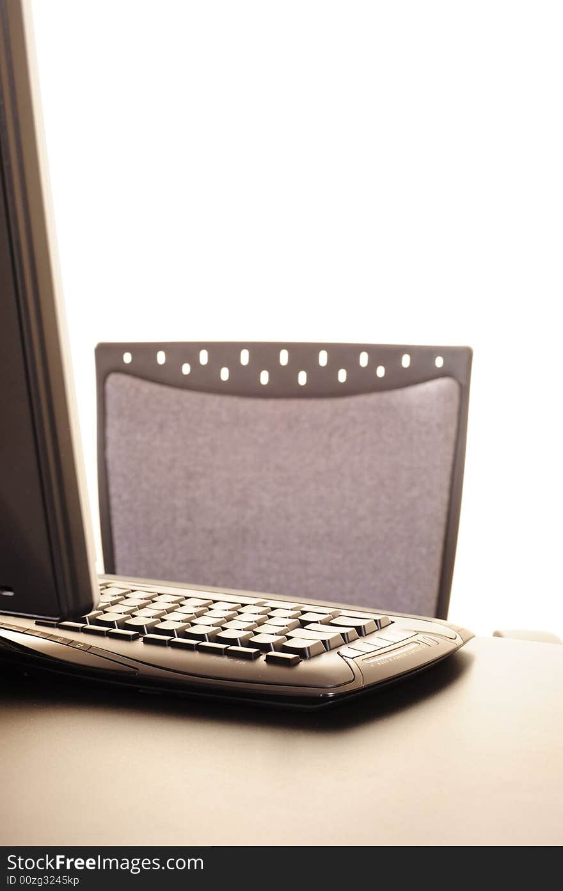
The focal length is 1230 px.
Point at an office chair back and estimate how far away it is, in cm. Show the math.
Location: (286, 466)
Edge pixels: (99, 447), (460, 484)
Apparent size = sqrt((460 - 99)^2 + (484 - 447)^2) = 363 px
Physical size: about 38.2 cm
Distance = focal length * physical size / apparent size = 1230 * 38.2 / 363 = 129.4 cm
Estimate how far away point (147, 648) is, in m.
0.683
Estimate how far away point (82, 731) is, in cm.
63.4
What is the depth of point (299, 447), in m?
1.298
